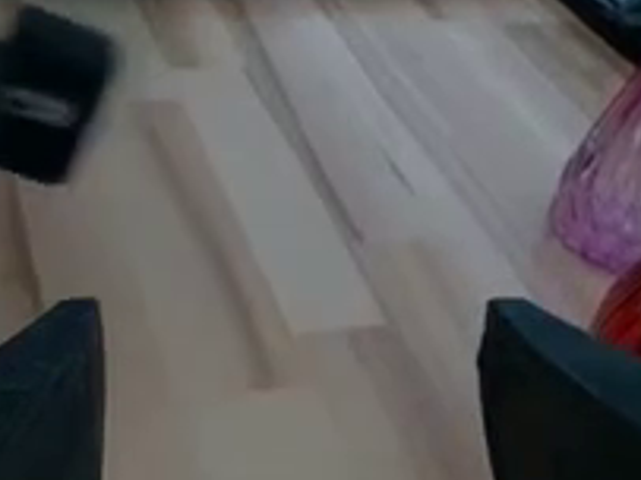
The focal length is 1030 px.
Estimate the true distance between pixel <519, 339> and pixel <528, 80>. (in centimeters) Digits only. 52.7
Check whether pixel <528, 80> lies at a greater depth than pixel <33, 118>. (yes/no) Yes
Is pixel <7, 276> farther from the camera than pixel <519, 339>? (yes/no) Yes
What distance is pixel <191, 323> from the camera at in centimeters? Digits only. 39.9
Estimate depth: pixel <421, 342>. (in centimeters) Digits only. 41.5
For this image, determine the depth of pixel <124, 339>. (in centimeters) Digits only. 38.5
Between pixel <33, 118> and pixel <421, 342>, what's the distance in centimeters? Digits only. 17.6
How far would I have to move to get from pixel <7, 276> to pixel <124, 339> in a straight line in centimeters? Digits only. 5.7
